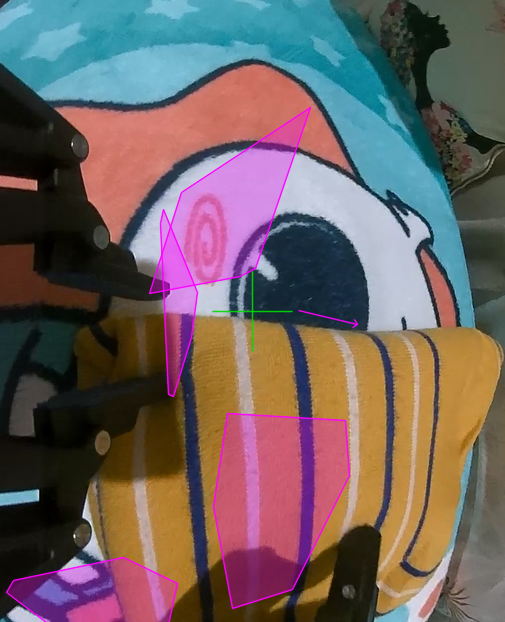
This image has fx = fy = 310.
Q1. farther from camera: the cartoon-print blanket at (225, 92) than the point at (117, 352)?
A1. Yes.

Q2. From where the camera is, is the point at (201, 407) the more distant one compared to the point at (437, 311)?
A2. No.

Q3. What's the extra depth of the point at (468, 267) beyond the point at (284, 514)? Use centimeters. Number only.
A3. 21.1

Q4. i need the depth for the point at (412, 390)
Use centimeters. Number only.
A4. 12.5

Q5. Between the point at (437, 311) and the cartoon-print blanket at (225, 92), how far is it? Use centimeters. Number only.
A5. 23.0

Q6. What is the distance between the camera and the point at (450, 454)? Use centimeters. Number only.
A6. 15.7

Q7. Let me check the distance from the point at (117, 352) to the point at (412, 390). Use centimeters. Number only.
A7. 12.8

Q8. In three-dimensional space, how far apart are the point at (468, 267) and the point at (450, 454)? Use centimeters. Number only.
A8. 24.5

